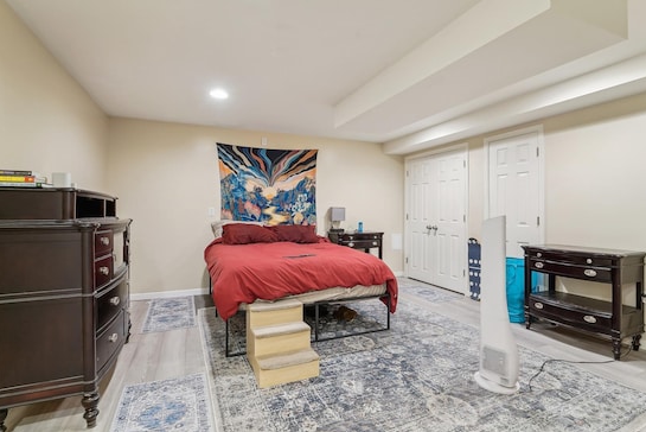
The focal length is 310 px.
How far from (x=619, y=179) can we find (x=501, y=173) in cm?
121

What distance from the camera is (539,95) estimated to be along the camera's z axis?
3.23 meters

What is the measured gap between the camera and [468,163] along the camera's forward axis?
4.58 meters

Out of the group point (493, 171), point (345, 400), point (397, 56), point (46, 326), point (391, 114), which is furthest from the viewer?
point (493, 171)

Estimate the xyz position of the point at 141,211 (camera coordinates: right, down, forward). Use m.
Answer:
(-2.48, -0.06, 4.22)

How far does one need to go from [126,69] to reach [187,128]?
1743 mm

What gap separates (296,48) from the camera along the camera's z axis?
2422 millimetres

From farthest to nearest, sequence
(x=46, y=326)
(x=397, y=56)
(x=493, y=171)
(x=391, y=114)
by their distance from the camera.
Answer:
(x=493, y=171)
(x=391, y=114)
(x=397, y=56)
(x=46, y=326)

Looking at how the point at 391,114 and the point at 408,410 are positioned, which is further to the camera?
the point at 391,114

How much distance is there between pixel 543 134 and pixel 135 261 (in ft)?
17.5

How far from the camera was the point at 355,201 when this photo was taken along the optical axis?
5581mm

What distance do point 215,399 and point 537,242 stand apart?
3712 mm

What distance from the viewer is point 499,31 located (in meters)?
1.85

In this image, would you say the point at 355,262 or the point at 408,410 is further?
the point at 355,262

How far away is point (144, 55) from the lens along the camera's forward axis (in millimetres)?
2508

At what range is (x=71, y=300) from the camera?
1.70 meters

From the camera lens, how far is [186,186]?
446 cm

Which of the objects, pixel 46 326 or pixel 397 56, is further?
pixel 397 56

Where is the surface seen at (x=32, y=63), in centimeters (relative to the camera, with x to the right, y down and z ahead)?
(-207, -108, 218)

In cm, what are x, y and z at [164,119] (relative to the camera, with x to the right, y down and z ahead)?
(-218, -133, 424)

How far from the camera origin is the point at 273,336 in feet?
7.53

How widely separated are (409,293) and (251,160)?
10.2ft

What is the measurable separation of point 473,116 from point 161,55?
3520mm
